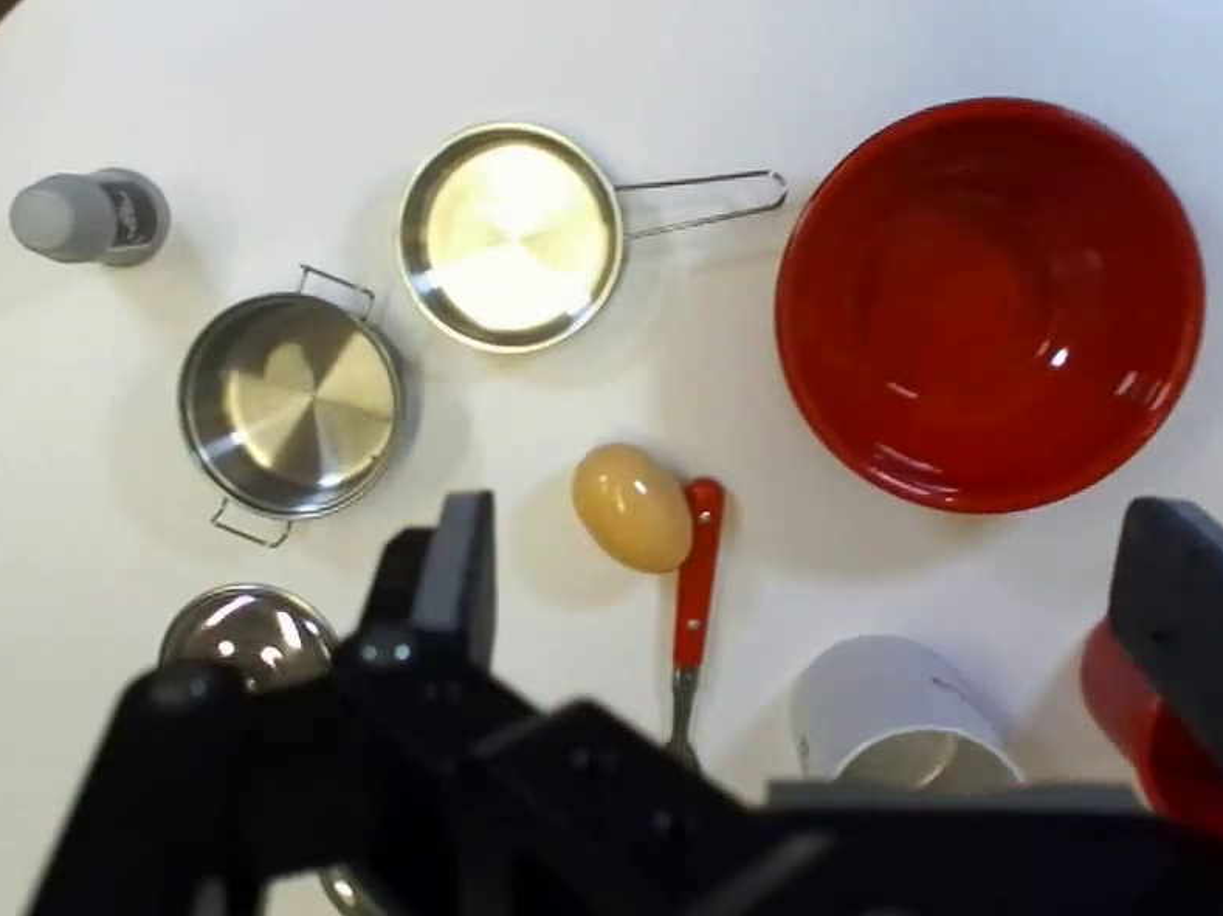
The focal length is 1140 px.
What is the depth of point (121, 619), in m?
0.557
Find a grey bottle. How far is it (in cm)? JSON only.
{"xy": [93, 216], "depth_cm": 46.4}
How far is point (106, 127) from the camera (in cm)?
52.9
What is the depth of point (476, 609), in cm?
13.0
